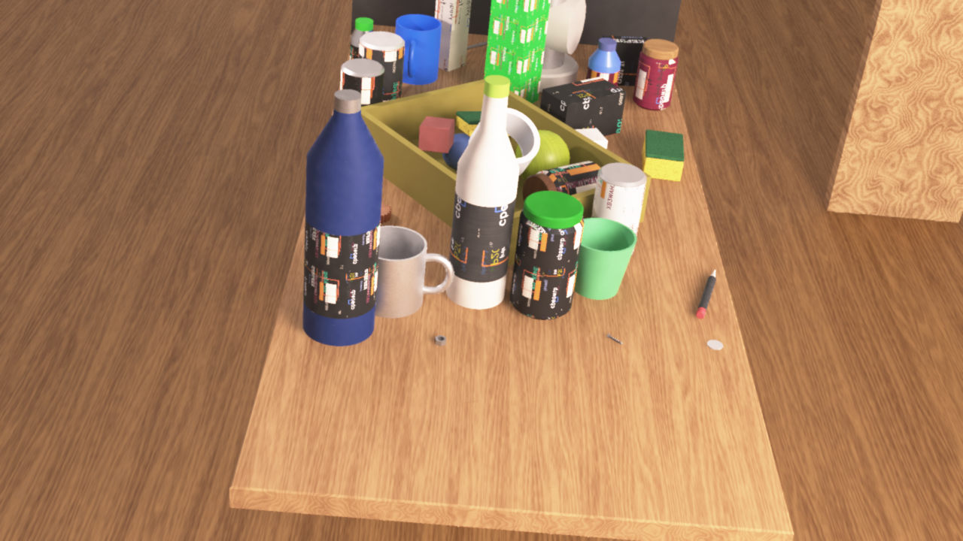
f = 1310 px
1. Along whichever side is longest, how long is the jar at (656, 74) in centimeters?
approximately 12 cm
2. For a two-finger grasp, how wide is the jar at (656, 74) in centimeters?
approximately 6 cm
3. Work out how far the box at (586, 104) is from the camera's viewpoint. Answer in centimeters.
approximately 208 cm
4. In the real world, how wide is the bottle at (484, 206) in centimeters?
approximately 7 cm
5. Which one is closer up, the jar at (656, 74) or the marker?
the marker
